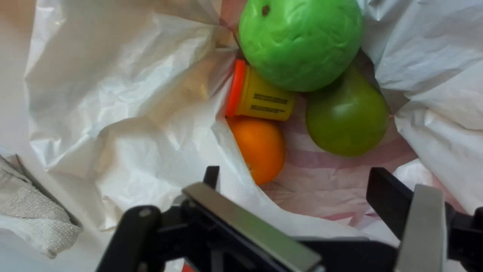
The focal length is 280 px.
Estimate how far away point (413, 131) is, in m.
0.22
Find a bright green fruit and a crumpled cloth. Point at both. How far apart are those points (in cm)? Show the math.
Bright green fruit: pixel (302, 42), depth ≈ 16.3 cm
Crumpled cloth: pixel (33, 215), depth ≈ 43.8 cm
Offset in the image plane ≈ 40.7 cm
Depth offset = 43.8 − 16.3 = 27.5 cm
Total distance = √(offset in the image plane² + depth offset²) = √(40.7² + 27.5²) = 49.1 cm
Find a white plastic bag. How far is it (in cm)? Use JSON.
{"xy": [143, 132], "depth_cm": 21.1}
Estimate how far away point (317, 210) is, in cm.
32.6
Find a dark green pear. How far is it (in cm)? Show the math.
Position in the image: (347, 116)
Opposite edges: (312, 140), (380, 92)
Size in pixels = √((380 − 312)² + (140 − 92)²) = 83 px
Real size ≈ 6.5 cm
Distance from the camera = focal length × real size / size in pixels = 280 × 6.5 / 83 = 21.9 cm
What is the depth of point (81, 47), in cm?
17.9
